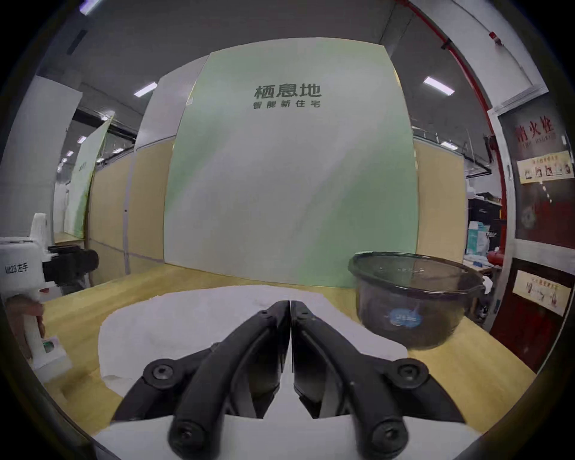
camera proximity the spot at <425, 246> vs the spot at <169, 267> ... spot at <425, 246>
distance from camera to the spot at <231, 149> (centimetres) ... 63.9
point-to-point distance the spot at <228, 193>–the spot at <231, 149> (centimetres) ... 19.4
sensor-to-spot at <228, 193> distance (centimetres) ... 64.5
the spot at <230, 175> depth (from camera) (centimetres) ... 64.2
